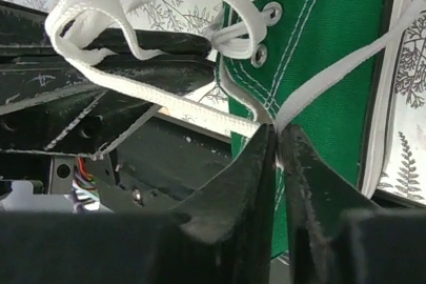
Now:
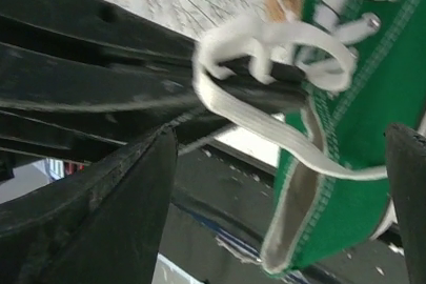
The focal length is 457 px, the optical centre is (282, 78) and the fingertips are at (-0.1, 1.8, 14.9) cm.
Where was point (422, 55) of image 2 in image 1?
out of view
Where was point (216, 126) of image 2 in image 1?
[134, 116]
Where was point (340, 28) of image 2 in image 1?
out of view
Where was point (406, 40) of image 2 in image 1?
out of view
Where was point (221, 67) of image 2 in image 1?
[94, 49]
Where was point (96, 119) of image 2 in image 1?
out of view
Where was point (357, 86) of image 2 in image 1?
[289, 46]
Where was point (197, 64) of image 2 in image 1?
[58, 50]
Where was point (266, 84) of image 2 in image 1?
[147, 60]
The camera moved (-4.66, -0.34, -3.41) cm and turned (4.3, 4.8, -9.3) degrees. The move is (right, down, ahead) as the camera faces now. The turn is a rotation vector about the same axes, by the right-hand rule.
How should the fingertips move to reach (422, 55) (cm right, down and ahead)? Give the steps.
Match in image 1: out of view, so can't triangulate
Depth ≈ 21.2 cm
Right of the camera = (x - centre x) · depth / focal length = (422 - 282) · 21.2 / 457 = 6.5 cm
Down from the camera = (y - centre y) · depth / focal length = (55 - 78) · 21.2 / 457 = -1.1 cm
Offset = (right, down, depth) - fingertips = (6.5, -1.1, 21.2) - (-0.1, 1.8, 14.9) = (6.6, -2.9, 6.3) cm
Would closing now pinch that exact spot? no
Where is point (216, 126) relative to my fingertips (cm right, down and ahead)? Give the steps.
Match in image 1: (134, 116)
Lens distortion: small
Without the rotation = (134, 116) rotated by (-4.3, -4.8, 9.3) degrees = (82, 124)
Disparity in x = 82 - 216 = -134 px
Pixels from centre = 82 - 282 = -200 px
Depth = (focal length · move right - pixels from centre · move ahead) / disparity = (457 · (-4.66) - (-200) · (-3.41)) / (-134) = (-2129.62 - 682) / (-134) = -2811.62 / (-134) = 21.0 cm
Right of the camera = (x - centre x) · depth / focal length = (216 - 282) · 21.0 / 457 = -3.0 cm
Down from the camera = (y - centre y) · depth / focal length = (126 - 78) · 21.0 / 457 = 2.2 cm
Offset = (right, down, depth) - fingertips = (-3.0, 2.2, 21.0) - (-0.1, 1.8, 14.9) = (-2.9, 0.4, 6.1) cm
Would closing now pinch that exact spot? no
